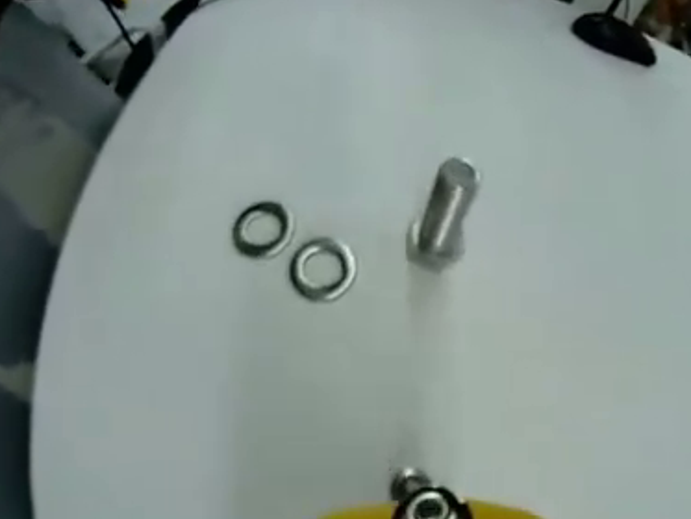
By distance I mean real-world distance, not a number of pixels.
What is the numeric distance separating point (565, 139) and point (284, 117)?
0.201m

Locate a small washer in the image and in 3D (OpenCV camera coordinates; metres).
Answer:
(428, 518), at (0.023, 0.078, 0.099)

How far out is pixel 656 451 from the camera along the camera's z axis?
0.153m

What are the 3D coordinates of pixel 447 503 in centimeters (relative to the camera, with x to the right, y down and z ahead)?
(2.9, 7.3, 9.9)

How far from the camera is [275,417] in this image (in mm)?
176

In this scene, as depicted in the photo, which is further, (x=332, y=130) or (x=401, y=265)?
(x=332, y=130)

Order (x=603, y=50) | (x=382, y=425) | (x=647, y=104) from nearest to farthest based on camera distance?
1. (x=382, y=425)
2. (x=647, y=104)
3. (x=603, y=50)

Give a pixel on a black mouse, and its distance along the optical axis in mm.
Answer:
[614,34], 299 mm

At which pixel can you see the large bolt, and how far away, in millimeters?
(443,212), 168 millimeters

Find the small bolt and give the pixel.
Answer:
[406,482]

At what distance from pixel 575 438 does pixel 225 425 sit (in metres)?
0.181

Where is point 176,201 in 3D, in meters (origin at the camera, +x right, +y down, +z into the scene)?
(-0.108, -0.040, 0.234)

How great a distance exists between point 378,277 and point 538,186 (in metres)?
0.122

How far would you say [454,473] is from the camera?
160 millimetres

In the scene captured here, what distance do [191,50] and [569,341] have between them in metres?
0.383

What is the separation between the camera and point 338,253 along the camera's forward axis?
0.212 metres

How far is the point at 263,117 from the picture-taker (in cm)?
26.0

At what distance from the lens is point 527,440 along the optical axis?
0.164 m

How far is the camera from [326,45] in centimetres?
29.8

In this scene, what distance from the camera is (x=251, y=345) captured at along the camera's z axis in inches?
7.57

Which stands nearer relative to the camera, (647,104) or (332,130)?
(332,130)
